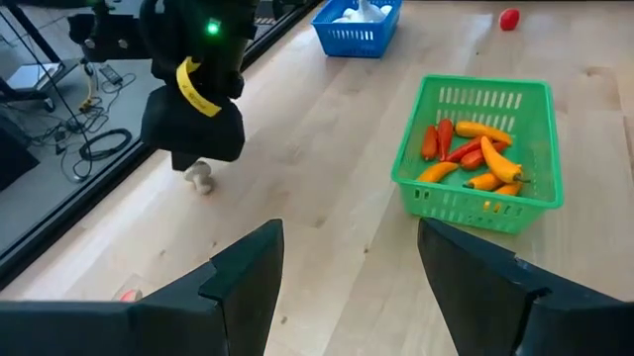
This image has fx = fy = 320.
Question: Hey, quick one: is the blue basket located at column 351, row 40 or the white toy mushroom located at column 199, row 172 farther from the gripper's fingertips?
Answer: The blue basket

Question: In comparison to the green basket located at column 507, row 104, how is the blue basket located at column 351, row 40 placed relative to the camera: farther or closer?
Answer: Farther

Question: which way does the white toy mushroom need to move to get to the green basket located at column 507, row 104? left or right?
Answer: Right

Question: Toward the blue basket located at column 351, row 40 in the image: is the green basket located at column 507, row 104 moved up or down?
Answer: Up

